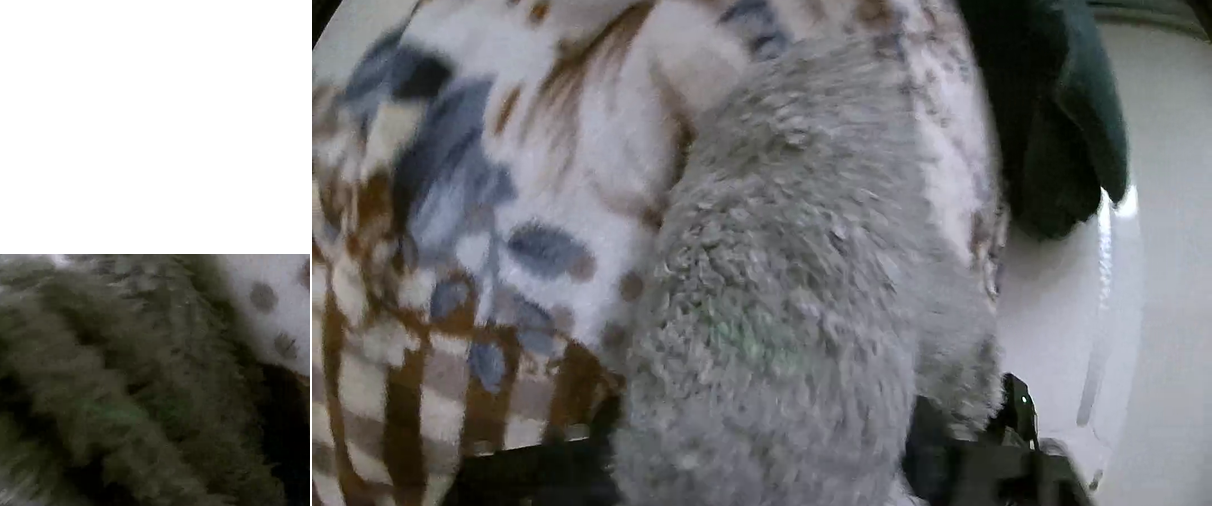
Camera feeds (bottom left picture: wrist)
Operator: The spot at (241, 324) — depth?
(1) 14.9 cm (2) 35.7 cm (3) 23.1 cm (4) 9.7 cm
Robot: 4
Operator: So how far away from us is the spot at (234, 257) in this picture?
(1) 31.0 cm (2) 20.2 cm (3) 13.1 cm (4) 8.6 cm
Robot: 4
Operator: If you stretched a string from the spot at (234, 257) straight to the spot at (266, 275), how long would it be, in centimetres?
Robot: 1.7 cm
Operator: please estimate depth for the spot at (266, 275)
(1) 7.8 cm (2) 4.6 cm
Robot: 1
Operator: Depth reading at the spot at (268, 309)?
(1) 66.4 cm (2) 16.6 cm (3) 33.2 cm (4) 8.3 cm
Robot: 4
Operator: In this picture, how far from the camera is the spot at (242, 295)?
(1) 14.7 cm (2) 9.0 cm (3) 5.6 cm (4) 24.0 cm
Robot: 2
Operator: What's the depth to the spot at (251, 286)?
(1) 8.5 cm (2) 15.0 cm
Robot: 1
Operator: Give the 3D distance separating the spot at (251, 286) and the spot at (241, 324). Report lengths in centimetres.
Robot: 1.8 cm
